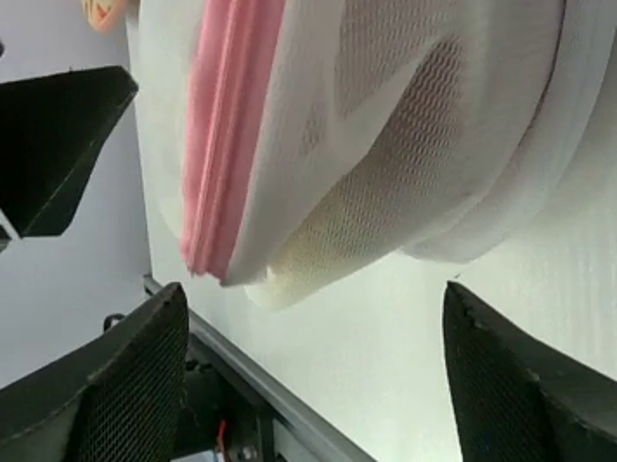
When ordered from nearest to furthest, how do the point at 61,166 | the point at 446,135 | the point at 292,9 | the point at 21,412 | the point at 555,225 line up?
the point at 21,412 < the point at 292,9 < the point at 446,135 < the point at 555,225 < the point at 61,166

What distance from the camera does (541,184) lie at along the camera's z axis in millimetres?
195

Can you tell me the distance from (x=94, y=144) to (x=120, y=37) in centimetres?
57.6

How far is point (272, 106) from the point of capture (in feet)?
0.409

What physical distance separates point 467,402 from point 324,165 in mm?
53

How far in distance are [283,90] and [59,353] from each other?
745 millimetres

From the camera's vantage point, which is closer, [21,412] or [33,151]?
[21,412]

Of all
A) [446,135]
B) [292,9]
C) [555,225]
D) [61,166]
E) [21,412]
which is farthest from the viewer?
[61,166]

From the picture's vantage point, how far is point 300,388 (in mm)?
403

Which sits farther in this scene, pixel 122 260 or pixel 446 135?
pixel 122 260

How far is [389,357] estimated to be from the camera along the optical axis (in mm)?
299

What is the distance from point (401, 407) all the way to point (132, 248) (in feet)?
1.882

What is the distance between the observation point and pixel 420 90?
0.151 m

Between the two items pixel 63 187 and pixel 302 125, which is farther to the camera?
pixel 63 187

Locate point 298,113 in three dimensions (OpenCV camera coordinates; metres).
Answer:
(-0.002, -0.022, 0.127)

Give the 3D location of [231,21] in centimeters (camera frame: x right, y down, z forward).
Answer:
(-1.4, -3.7, 12.0)

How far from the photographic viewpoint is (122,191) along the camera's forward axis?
79.4cm

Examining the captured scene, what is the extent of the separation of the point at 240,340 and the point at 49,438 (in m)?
0.434

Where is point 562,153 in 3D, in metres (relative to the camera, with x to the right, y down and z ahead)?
(0.071, -0.022, 0.187)

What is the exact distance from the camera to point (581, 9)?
0.175m

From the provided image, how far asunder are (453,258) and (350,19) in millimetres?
125

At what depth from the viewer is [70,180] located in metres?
0.253

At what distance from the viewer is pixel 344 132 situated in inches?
5.39
